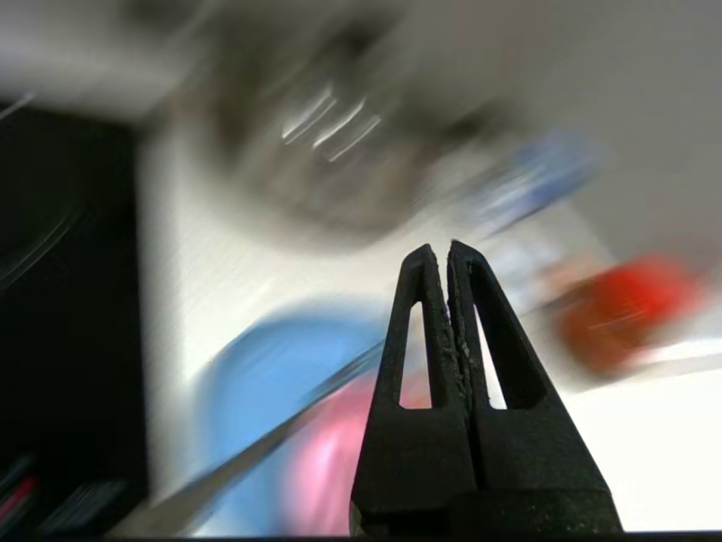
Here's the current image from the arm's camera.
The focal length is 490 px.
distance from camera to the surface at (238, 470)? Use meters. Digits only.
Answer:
0.270
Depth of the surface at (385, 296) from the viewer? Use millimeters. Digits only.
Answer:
404
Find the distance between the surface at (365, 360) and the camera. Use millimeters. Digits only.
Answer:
349
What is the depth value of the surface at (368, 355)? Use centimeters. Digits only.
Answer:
35.5
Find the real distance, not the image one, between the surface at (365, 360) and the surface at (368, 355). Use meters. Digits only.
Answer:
0.007
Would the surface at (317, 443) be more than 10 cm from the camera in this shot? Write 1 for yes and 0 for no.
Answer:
1
